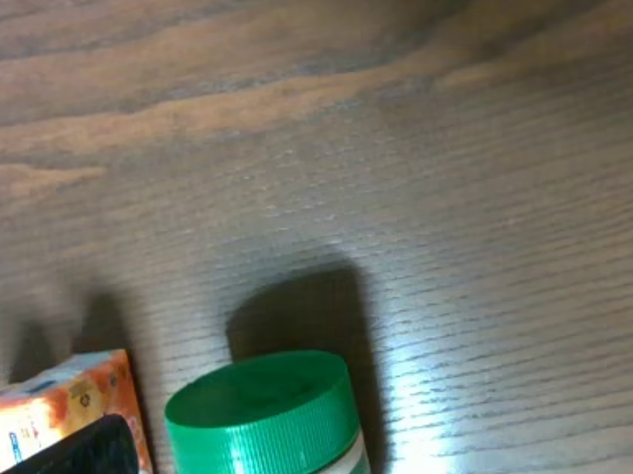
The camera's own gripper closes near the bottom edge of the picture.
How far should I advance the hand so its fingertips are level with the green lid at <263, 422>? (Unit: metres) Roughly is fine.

0.05 m

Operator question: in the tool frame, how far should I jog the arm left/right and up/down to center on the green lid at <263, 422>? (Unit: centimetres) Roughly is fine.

left 4 cm, down 4 cm

